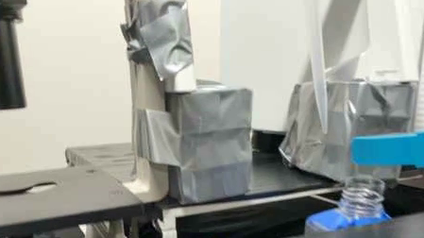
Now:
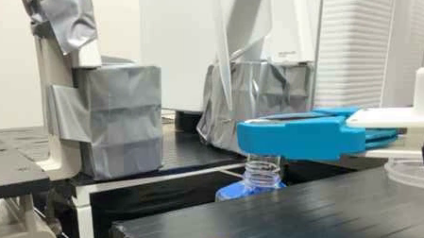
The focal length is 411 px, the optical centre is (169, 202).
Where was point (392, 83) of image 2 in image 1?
out of view
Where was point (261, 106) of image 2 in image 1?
[358, 129]
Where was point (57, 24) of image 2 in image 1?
[155, 50]
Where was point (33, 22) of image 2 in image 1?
[130, 48]
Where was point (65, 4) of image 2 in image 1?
[164, 30]
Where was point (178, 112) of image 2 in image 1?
[255, 131]
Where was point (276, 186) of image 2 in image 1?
[378, 217]
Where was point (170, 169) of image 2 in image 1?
[257, 193]
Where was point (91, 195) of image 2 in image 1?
[177, 218]
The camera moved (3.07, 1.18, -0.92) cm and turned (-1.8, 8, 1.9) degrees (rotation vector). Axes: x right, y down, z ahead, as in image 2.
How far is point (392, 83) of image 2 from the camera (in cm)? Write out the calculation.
Match in image 1: out of view, so can't triangulate
Depth ≈ 62.8 cm
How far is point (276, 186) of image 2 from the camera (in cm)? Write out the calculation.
Match in image 1: (378, 217)
Lens distortion: small
Corrected for the turn = (378, 217) rotated by (1.8, -8, -1.9) degrees = (310, 198)
Disparity in x = 310 - 276 = 34 px
Pixels from centre = 310 - 169 = 141 px
Depth = (focal length * move right - pixels from centre * move ahead) / disparity = (411 * 3.07 - 141 * (-0.92)) / 34 = (1261.77 - (-129.72)) / 34 = 1391.49 / 34 = 40.9 cm
